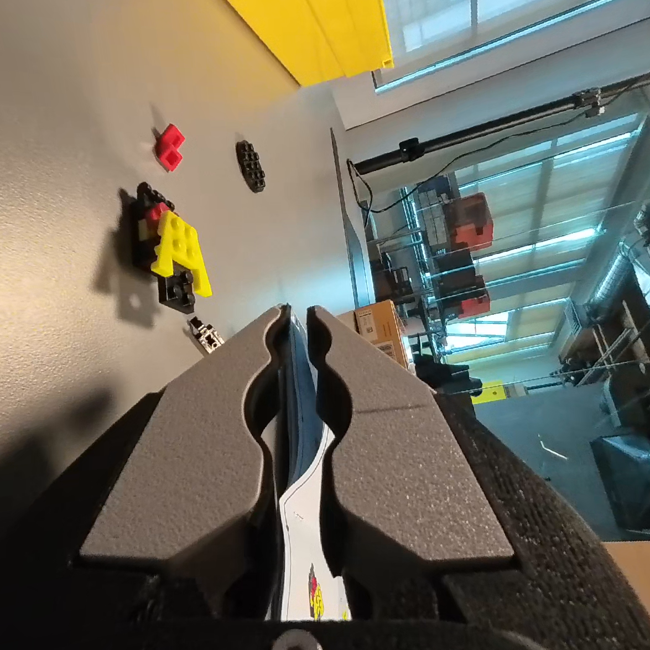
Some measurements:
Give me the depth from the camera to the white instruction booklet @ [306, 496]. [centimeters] approx. 24.8 centimeters
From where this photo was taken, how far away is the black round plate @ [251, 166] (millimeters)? approx. 282 millimeters
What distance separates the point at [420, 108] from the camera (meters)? approx. 3.444 meters
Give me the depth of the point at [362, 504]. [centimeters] approx. 7.1 centimeters
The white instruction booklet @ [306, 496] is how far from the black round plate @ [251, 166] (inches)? approx. 8.0 inches
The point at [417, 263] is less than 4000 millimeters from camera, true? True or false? false
